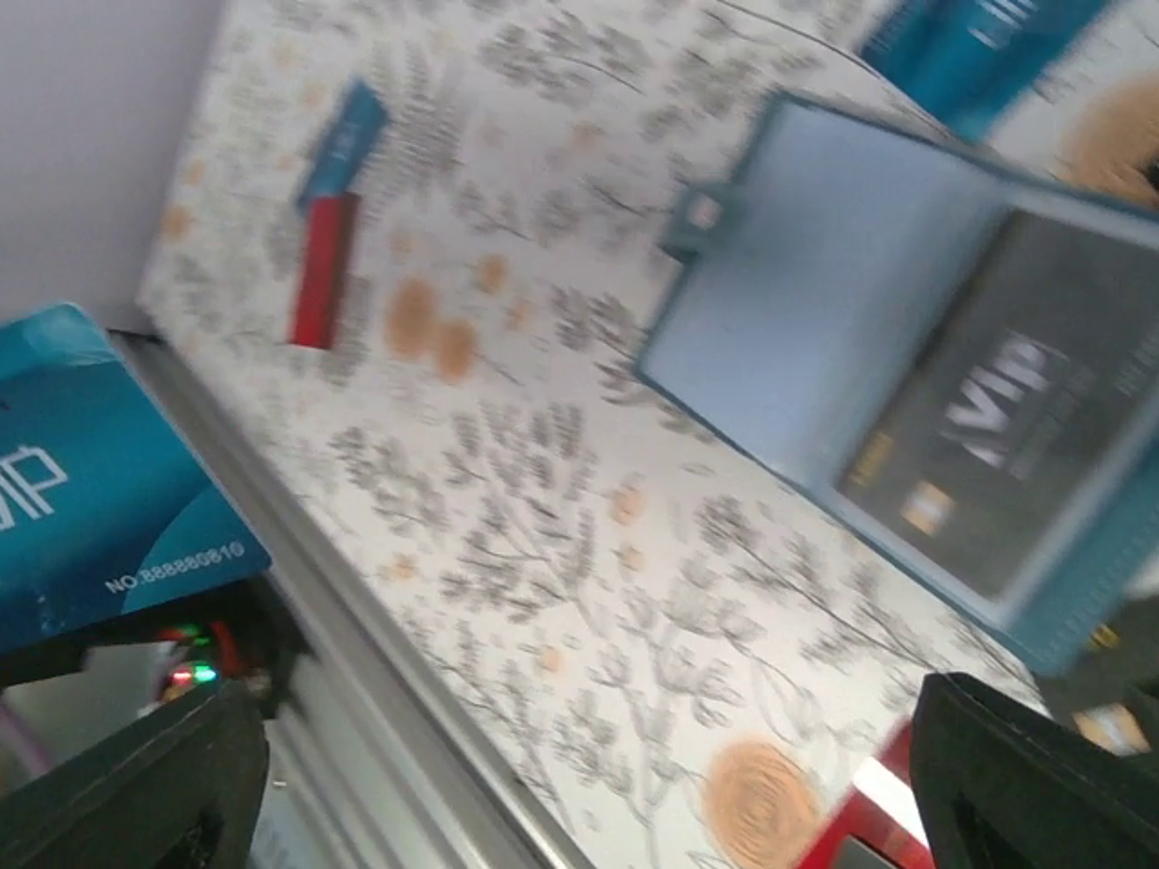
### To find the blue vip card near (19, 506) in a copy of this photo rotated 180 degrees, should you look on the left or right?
right

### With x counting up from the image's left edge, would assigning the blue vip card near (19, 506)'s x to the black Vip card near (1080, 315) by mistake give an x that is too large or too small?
too small

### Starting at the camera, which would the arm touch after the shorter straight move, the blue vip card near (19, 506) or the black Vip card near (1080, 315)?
the blue vip card

